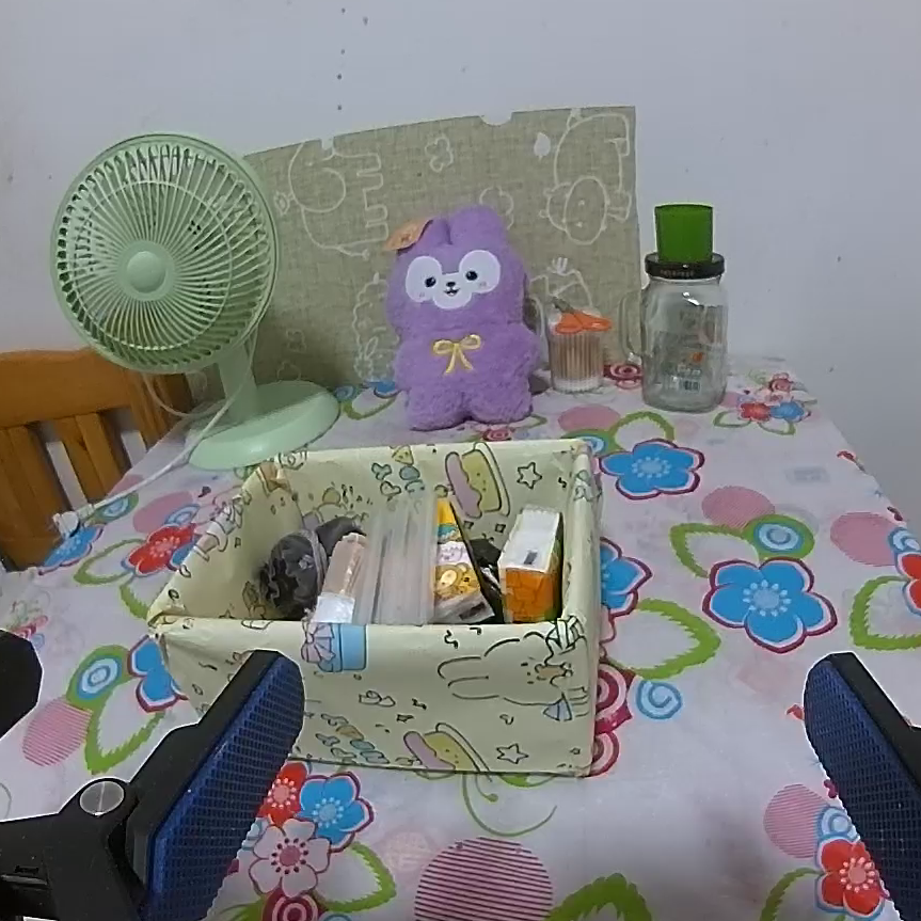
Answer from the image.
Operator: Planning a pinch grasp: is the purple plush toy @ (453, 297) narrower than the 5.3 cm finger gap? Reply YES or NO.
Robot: NO
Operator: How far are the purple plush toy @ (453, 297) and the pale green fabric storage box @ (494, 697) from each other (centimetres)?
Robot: about 42.5 cm
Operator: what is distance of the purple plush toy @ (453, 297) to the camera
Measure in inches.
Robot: about 23.0 in
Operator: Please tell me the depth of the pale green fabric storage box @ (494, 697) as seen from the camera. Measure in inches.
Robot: about 9.9 in
